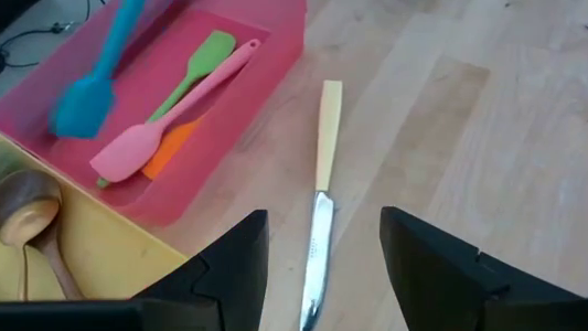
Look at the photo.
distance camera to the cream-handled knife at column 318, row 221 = 11 inches
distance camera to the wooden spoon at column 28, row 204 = 11 inches
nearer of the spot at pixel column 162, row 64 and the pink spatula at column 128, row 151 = the pink spatula at column 128, row 151
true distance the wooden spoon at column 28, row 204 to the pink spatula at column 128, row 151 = 3 inches
